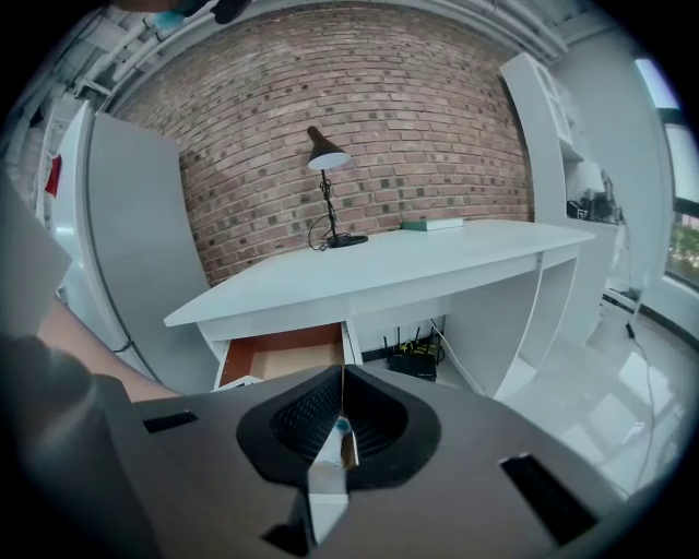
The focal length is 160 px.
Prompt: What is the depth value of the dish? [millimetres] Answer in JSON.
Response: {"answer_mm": null}

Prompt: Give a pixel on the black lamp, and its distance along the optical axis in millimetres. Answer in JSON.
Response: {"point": [327, 185], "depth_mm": 583}

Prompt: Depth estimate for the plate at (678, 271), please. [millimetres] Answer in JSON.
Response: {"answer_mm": null}

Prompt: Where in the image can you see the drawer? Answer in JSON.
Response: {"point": [281, 356]}

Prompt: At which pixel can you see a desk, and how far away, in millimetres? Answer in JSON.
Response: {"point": [382, 261], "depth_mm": 280}

